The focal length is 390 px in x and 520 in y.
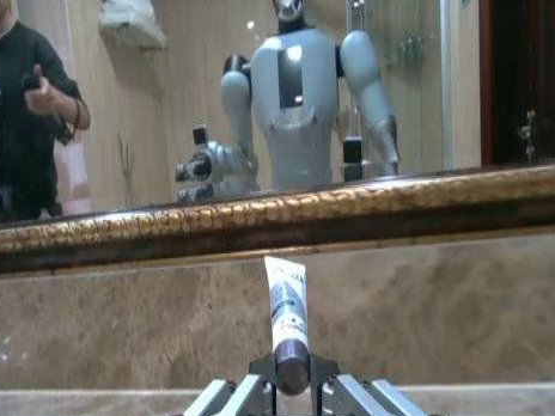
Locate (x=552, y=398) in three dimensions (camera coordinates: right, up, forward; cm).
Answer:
(26.1, -13.6, 35.9)

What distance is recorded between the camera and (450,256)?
1.281 feet

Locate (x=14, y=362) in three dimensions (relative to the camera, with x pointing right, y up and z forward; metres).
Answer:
(-0.353, -0.156, 0.502)

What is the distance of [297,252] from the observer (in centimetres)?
42.3

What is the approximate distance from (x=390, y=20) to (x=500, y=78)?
1128mm

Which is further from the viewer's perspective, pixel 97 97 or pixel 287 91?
pixel 97 97

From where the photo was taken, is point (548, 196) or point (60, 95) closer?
point (548, 196)

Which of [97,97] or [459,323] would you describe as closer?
[459,323]

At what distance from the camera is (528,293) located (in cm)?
37.7

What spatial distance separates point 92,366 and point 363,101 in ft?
3.097

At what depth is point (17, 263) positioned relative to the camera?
19.53 inches

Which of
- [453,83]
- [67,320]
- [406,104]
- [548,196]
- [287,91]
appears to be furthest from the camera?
[406,104]

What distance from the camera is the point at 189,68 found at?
2514 mm

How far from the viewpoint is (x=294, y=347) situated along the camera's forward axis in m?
0.209

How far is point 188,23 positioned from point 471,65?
173.5 centimetres

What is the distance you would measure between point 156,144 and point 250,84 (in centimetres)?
150.6

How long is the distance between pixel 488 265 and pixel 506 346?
0.208 ft

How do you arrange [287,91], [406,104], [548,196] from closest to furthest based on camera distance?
[548,196]
[287,91]
[406,104]

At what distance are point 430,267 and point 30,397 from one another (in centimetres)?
51.0

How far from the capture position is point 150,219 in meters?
0.448

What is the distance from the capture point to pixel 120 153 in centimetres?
220.5

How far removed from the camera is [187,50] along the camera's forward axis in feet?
8.271

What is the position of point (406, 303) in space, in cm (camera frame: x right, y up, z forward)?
(13.4, -7.5, 39.9)
